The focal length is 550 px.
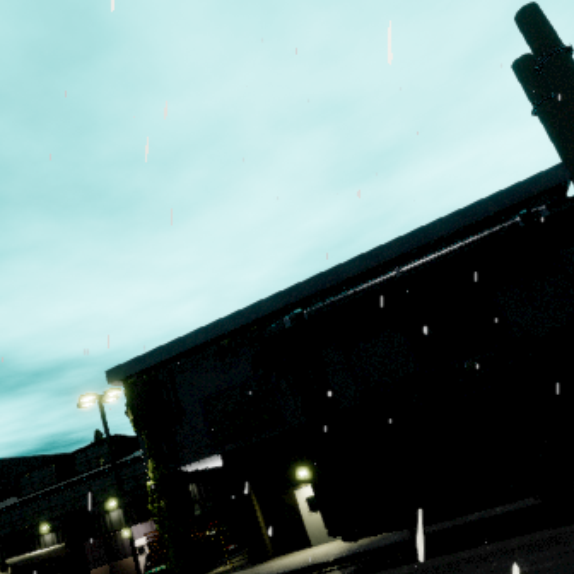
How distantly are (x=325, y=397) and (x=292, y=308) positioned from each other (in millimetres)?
4250

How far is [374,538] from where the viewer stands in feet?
63.5

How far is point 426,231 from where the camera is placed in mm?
22860

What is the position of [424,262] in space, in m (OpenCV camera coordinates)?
(5.30, -0.85, 22.03)

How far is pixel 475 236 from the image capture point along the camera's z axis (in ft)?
71.1

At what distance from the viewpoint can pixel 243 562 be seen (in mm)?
25244

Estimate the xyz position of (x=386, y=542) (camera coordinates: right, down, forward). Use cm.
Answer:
(323, 849, 1775)

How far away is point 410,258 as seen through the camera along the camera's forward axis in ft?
78.6

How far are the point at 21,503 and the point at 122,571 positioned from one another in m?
9.27

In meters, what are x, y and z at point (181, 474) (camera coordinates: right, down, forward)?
(-5.08, 9.01, 25.20)

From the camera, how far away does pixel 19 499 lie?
41094 mm

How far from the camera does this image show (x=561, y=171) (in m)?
21.7

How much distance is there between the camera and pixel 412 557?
1542 centimetres

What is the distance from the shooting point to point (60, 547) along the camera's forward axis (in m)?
36.0
